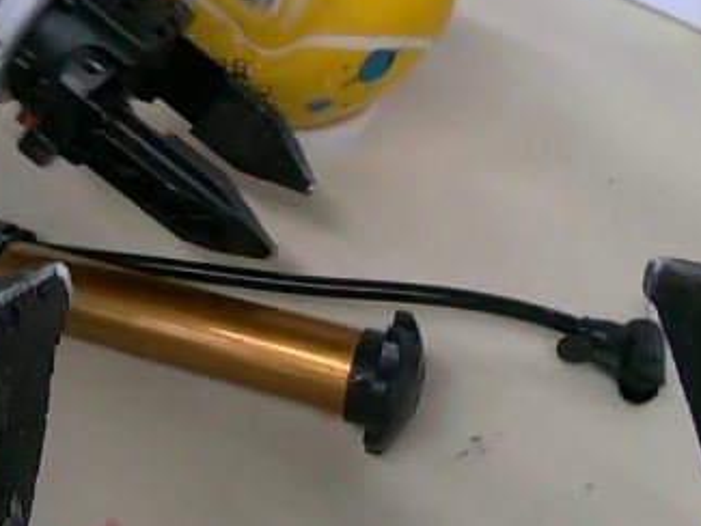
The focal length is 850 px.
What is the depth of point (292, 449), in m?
0.269
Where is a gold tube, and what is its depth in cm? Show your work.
Location: (290, 354)
Opposite edges: (162, 361), (182, 286)
Size in the image = √((182 − 162)² + (361 − 286)²) = 78 px
Actual size ≈ 2.6 cm
Distance = focal length × actual size ÷ size in the image = 850 × 2.6 ÷ 78 = 28.3 cm
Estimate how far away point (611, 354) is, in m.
0.296
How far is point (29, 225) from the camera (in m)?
0.342
